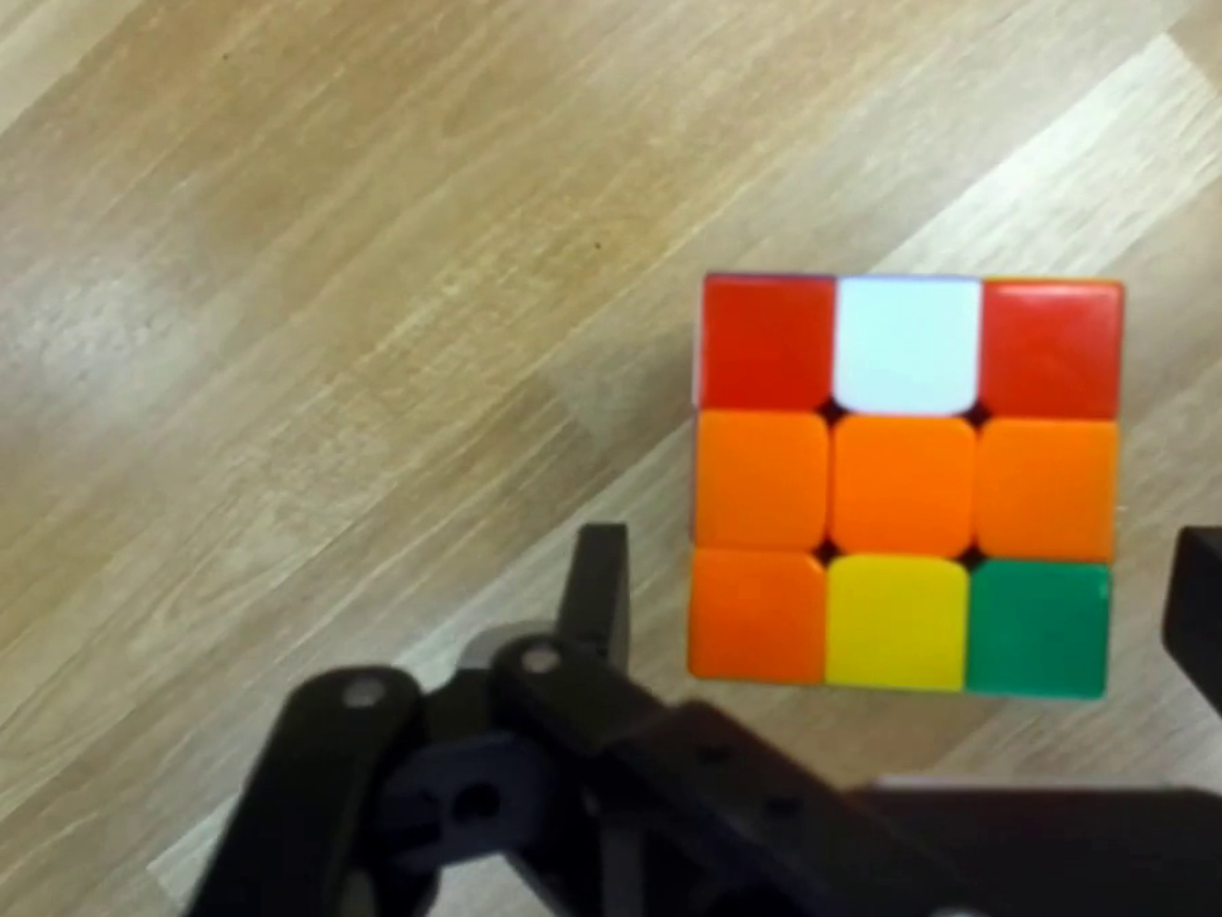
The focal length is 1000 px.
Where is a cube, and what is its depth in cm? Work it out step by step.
Location: (904, 484)
Endpoints: (694, 476), (1113, 490)
Apparent size = √((1113 − 694)² + (490 − 476)²) = 419 px
Real size ≈ 5.7 cm
Depth = focal length × real size ÷ apparent size = 1000 × 5.7 ÷ 419 = 13.6 cm
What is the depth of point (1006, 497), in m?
0.136
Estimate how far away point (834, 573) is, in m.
0.139
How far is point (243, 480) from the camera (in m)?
0.201
